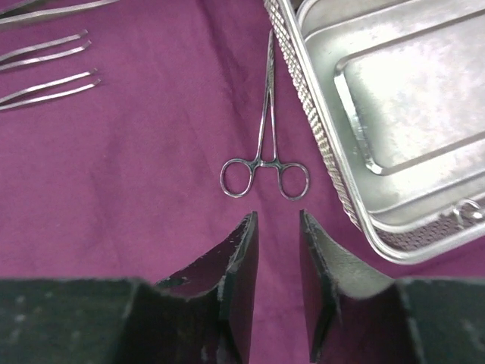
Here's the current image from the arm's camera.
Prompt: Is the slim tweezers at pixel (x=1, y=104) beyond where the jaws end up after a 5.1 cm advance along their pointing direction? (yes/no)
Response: Yes.

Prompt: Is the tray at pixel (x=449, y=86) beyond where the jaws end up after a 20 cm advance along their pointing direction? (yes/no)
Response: No.

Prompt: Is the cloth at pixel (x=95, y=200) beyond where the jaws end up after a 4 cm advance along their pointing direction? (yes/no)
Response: Yes.

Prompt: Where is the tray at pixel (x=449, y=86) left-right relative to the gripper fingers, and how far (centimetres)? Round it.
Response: My estimate is 13 cm to the right.

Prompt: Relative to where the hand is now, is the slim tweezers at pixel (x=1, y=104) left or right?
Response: Left!

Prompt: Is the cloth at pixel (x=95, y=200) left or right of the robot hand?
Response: Left.

